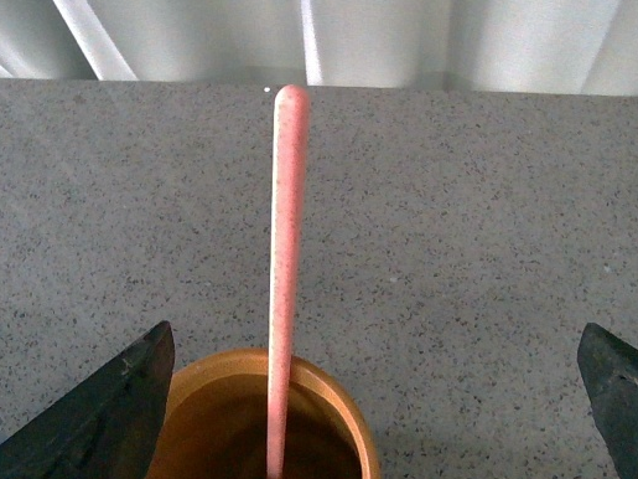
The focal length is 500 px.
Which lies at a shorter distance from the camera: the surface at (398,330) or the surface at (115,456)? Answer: surface at (115,456)
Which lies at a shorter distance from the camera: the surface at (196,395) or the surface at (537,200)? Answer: surface at (196,395)
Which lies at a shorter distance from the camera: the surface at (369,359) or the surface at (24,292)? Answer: surface at (369,359)
